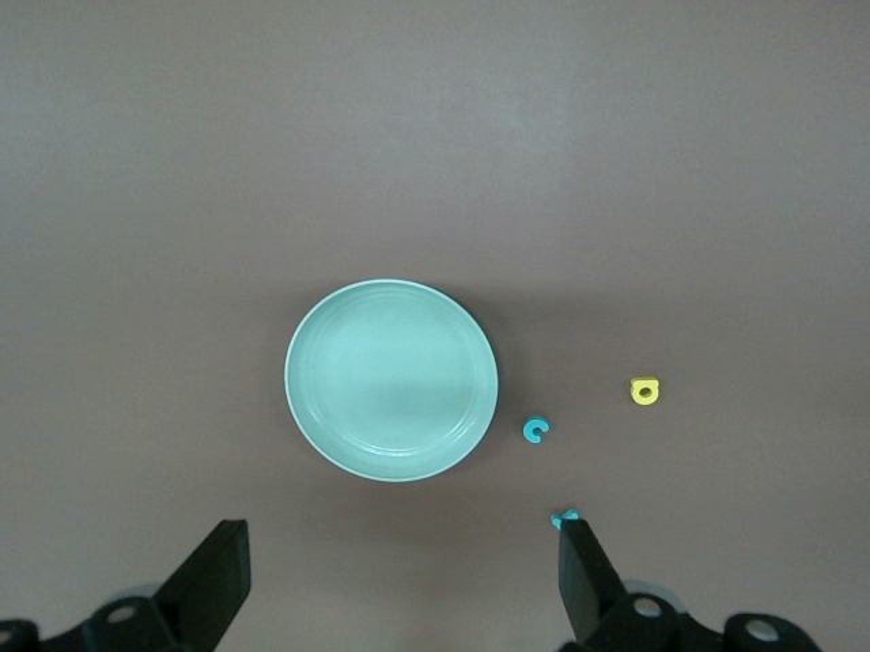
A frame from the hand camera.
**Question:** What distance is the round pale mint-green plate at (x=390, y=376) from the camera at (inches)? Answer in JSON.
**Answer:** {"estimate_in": 20.0}

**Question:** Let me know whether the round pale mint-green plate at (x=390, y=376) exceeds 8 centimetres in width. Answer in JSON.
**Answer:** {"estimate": true}

